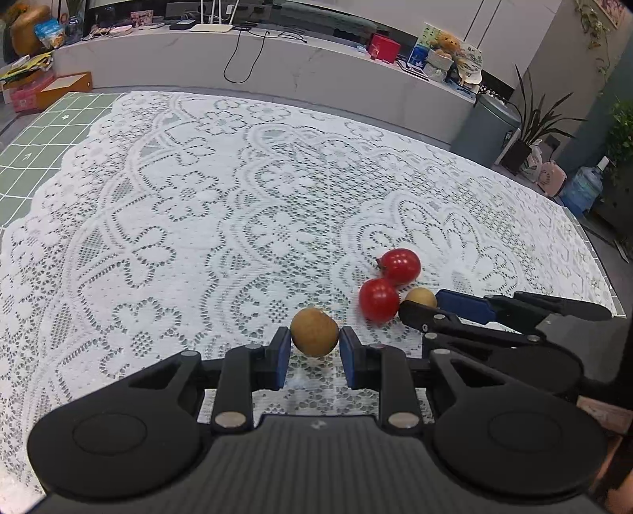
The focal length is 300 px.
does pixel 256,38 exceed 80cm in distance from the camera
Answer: Yes
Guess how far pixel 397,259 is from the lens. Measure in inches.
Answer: 9.1in from the camera.
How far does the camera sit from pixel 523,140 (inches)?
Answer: The camera is 58.3in from pixel 523,140.
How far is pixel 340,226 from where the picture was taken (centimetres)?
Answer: Roughly 27.1cm.
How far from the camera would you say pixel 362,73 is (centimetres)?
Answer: Approximately 119.9cm.
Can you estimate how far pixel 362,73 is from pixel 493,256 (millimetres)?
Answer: Just about 1269mm.
